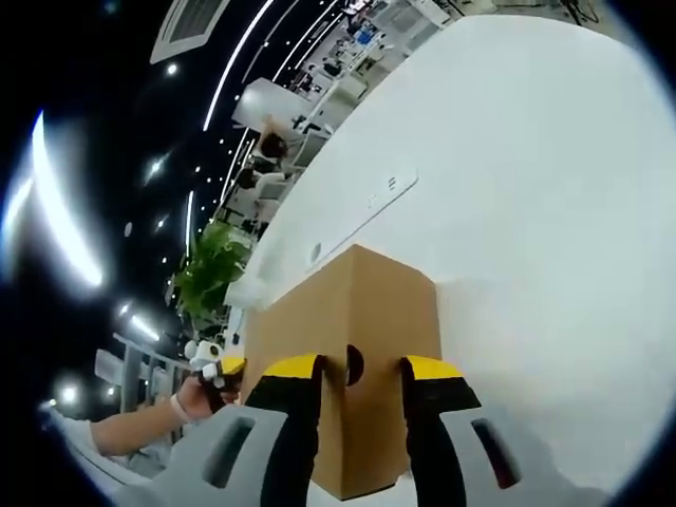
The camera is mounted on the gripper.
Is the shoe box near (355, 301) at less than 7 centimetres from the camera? no
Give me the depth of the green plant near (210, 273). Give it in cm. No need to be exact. 58 centimetres
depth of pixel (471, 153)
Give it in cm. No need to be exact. 19 centimetres
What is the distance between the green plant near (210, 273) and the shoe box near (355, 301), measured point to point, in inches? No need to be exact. 25 inches
